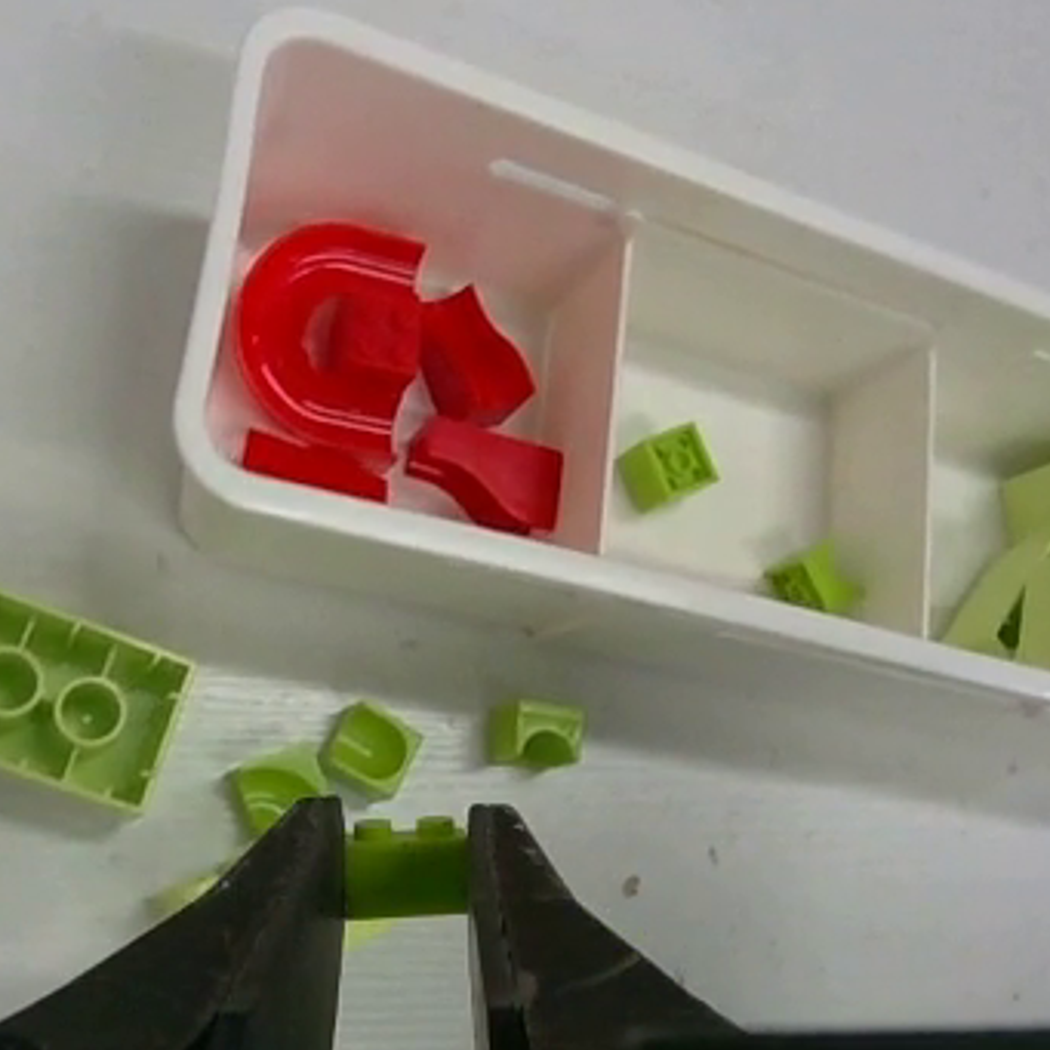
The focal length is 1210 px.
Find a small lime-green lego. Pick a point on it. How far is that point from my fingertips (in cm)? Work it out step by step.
Where the fingertips would meet: at (425, 829), depth ≈ 14.9 cm
Small lime-green lego: at (23, 688), depth ≈ 22.6 cm
Ahead = object depth − fingertip depth = 22.6 − 14.9 = 7.7 cm
Right of the fingertips ≈ -7.9 cm
Down from the fingertips ≈ -1.8 cm
Total distance = √(ahead² + right² + down²) = √(7.7² + (-7.9)² + (-1.8)²) = 11.2 cm
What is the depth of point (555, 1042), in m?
0.075
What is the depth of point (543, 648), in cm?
28.9
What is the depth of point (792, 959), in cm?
30.3
